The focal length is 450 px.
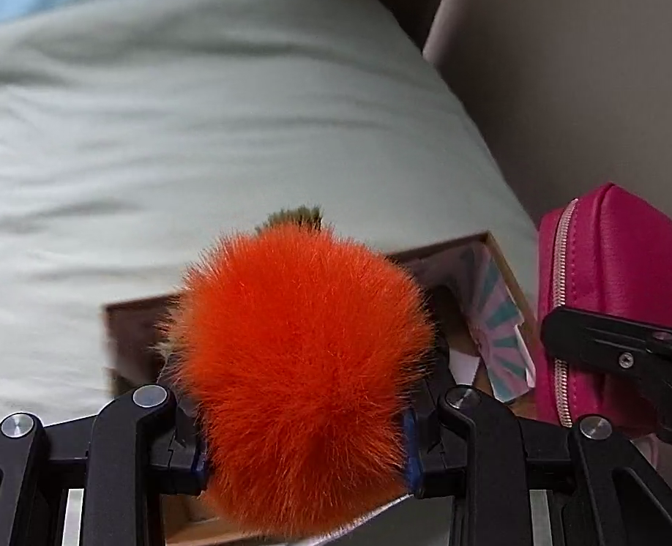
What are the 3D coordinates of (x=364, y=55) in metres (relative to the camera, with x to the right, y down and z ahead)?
(0.044, -0.306, 0.584)

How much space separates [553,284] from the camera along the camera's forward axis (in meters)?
0.154

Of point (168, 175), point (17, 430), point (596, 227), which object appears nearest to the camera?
point (17, 430)

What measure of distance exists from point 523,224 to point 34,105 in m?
0.627

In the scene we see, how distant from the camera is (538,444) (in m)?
0.075

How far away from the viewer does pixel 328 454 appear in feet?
0.261

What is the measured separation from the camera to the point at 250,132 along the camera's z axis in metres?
0.494

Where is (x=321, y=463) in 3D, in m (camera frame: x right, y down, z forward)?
(-0.002, 0.036, 0.079)

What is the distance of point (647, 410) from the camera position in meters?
0.128

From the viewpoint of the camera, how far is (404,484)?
0.273 feet

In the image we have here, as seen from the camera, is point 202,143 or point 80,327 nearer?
point 80,327

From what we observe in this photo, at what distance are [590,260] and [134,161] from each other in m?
0.451

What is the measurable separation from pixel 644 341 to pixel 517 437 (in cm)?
6.9

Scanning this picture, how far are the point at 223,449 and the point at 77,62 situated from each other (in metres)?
0.590

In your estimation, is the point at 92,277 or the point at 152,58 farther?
the point at 152,58

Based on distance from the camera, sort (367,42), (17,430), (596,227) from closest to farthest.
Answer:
(17,430) < (596,227) < (367,42)

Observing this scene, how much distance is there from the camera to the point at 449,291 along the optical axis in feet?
1.443

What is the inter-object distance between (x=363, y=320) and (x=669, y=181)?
1.953 feet

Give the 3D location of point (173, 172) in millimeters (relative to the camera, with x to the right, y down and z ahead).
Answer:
(-174, -105, 450)

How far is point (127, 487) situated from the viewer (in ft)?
0.192

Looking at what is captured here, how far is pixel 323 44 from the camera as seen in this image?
0.574 metres

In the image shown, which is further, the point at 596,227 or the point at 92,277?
the point at 92,277

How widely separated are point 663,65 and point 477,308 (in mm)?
413
